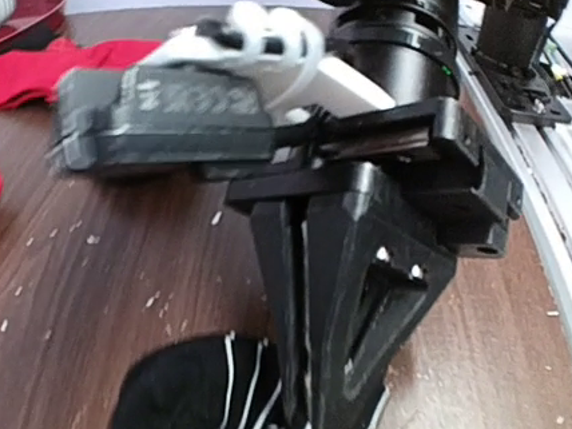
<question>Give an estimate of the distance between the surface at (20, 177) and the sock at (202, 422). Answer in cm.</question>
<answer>21.2</answer>
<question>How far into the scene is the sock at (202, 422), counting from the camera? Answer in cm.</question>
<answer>14.9</answer>
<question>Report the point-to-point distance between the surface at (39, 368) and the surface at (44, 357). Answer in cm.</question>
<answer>0.6</answer>
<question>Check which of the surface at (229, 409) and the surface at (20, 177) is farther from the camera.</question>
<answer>surface at (20, 177)</answer>
